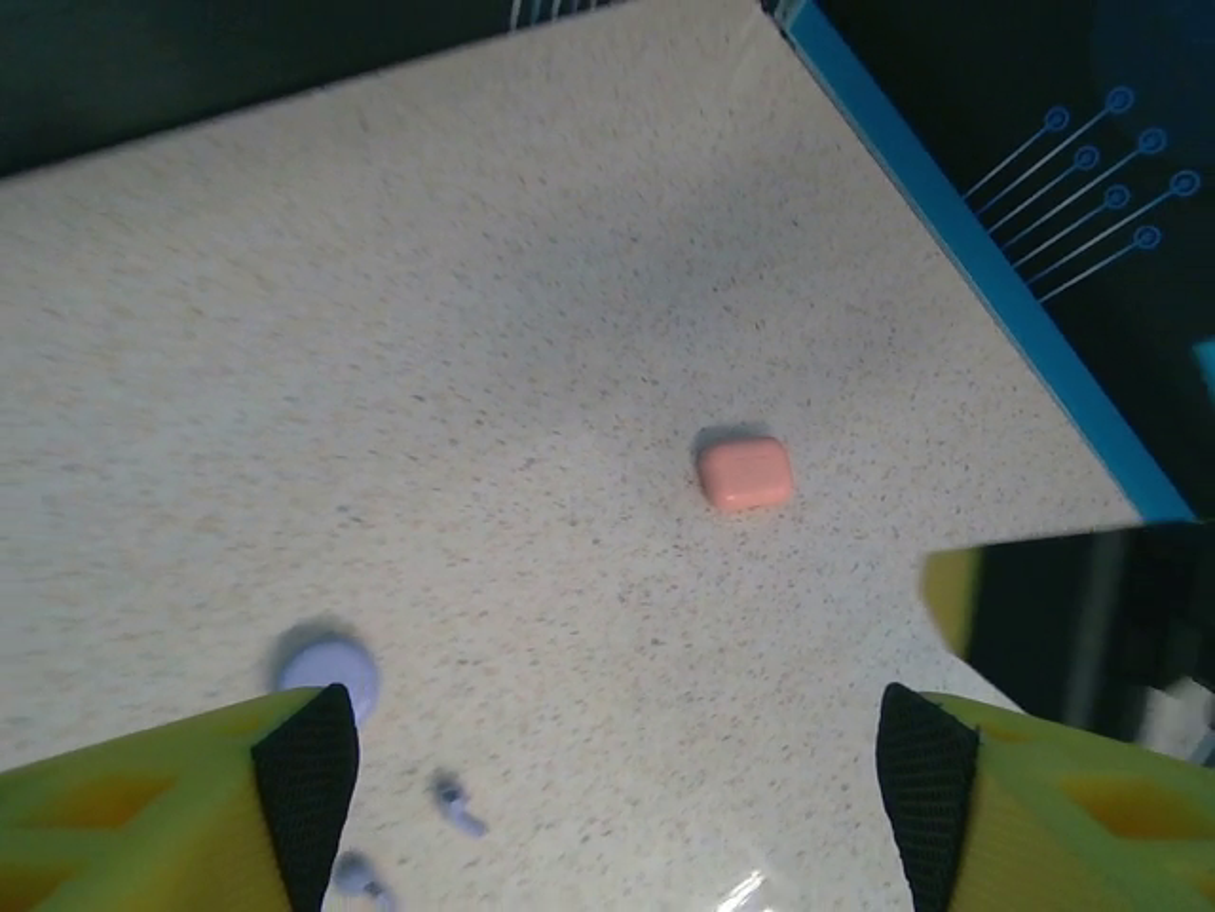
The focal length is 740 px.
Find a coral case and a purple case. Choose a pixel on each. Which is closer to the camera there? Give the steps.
Coral case: at (743, 472), depth ≈ 45.9 cm
Purple case: at (327, 667), depth ≈ 36.1 cm
Depths: 36.1 < 45.9
Answer: purple case
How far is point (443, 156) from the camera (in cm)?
49.1
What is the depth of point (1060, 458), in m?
0.567
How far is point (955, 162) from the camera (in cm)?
62.8
